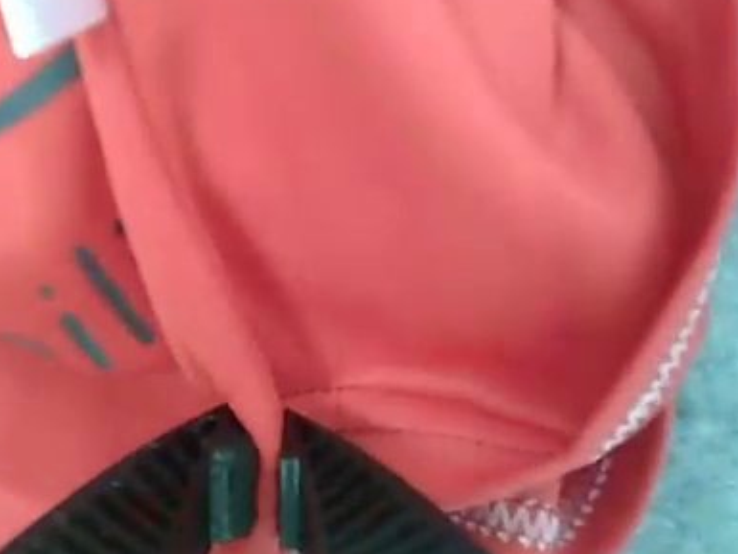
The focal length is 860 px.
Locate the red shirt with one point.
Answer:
[309, 133]

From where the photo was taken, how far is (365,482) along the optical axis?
109 millimetres

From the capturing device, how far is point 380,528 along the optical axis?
0.331 ft

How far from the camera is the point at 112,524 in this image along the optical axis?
0.098 m

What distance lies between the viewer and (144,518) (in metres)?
0.100

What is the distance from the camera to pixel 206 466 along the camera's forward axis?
114mm

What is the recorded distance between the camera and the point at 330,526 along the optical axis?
0.335 feet
